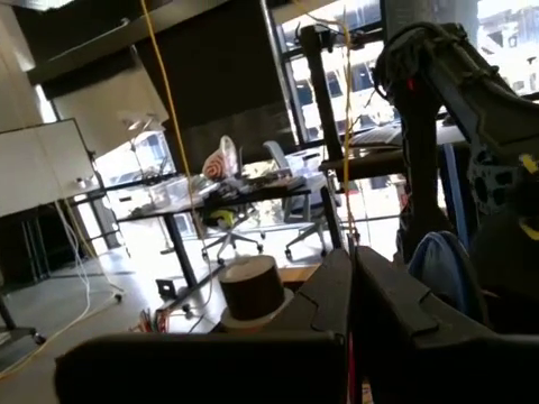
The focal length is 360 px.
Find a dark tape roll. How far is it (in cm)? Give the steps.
Position in the image: (252, 285)
Opposite edges: (225, 296), (280, 279)
Span in the image = √((280 - 225)² + (296 - 279)²) = 58 px
Physical span ≈ 9.6 cm
Depth = focal length × physical span / span in the image = 360 × 9.6 / 58 = 59.6 cm
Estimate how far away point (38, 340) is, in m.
2.62
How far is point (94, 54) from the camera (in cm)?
359.6
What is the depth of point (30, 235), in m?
3.84
